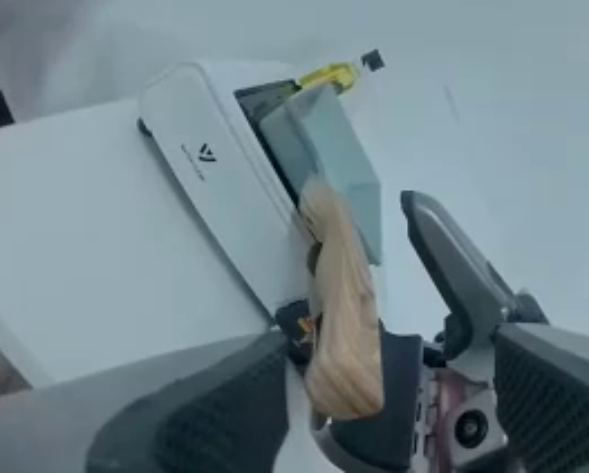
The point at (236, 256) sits 28.6 centimetres from the camera.
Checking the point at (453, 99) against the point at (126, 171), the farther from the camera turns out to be the point at (453, 99).
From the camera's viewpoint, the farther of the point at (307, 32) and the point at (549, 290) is the point at (549, 290).
